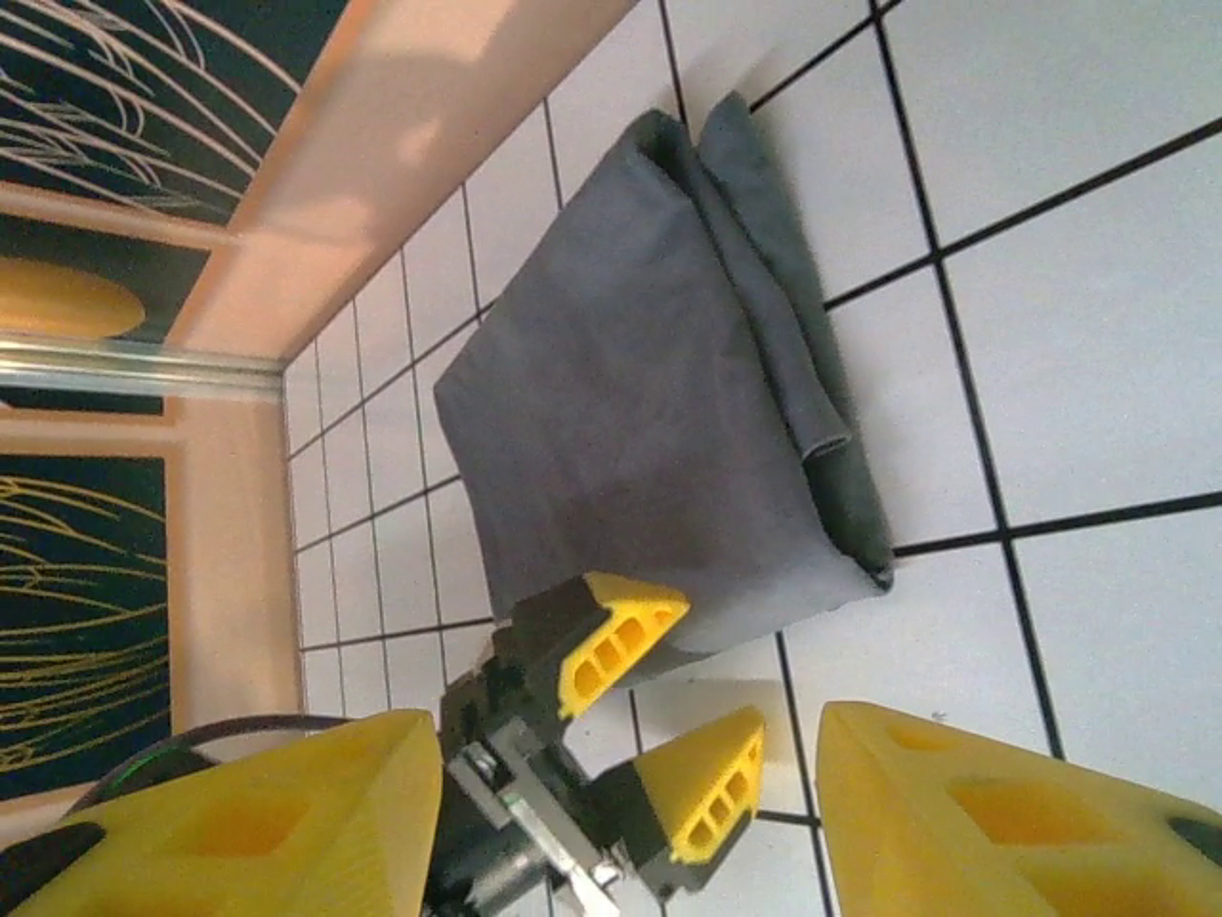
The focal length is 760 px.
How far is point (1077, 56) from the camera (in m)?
0.232
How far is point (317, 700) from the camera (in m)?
0.729
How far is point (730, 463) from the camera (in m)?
0.295
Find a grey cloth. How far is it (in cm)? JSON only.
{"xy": [646, 411], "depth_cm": 33.1}
